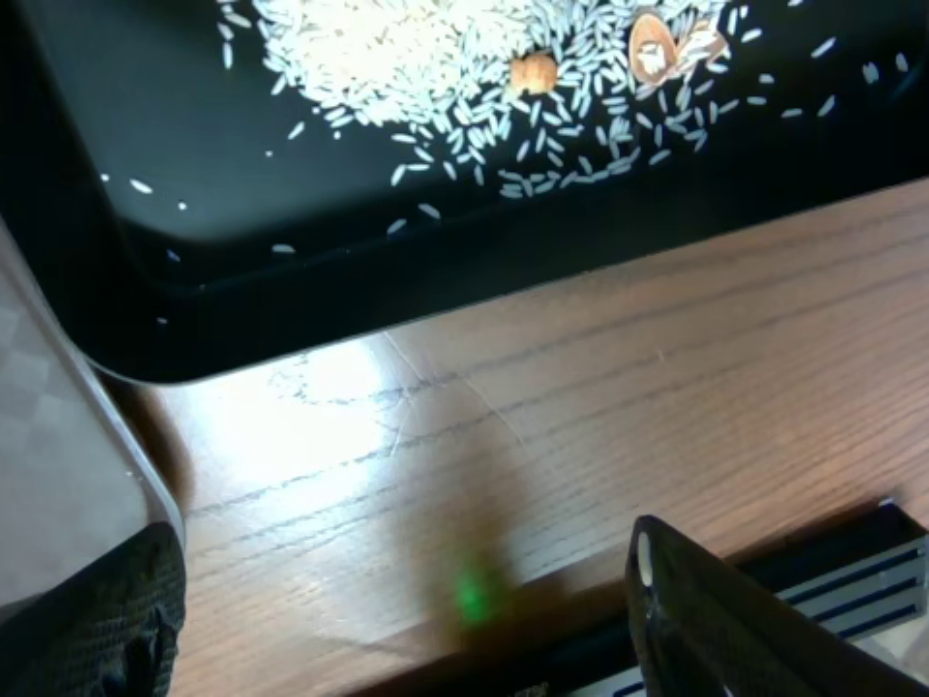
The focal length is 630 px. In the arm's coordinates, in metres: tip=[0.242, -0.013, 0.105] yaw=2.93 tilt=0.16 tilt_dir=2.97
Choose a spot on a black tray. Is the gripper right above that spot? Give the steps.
Black tray: pixel (82, 90)
Spot straight below the gripper: (334, 303)
Error right in the image ≈ -0.065 m
Error up in the image ≈ 0.065 m
Image right, in the arm's axes = (cos(yaw), sin(yaw)) = (cos(2.93), sin(2.93)) = (-0.978, 0.210)
Image up, in the arm's axes = (-sin(yaw), cos(yaw)) = (-0.210, -0.978)
Move = error right × image right + error up × image up = -0.065 × (-0.978, 0.210) + 0.065 × (-0.210, -0.978) = (0.050, -0.077) m
Goal = tip + move = (0.242, -0.013) + (0.050, -0.077) = (0.292, -0.090) m
Distance to move = √(0.050² + (-0.077)²) = 0.092 m
Lined up (within 0.02 m)? 0.092 ≥ 0.02, so no
